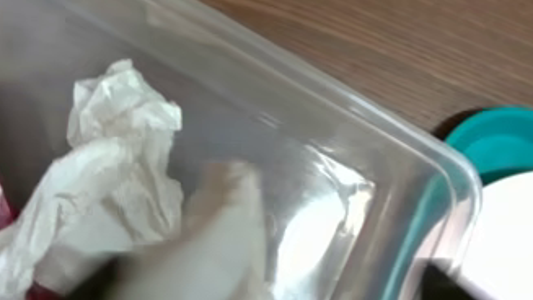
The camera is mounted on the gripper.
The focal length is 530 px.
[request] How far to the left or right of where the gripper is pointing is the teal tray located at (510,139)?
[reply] right by 5.4 inches
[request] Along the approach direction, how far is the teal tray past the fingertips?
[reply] 7.7 inches
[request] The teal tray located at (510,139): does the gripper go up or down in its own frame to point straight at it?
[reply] down
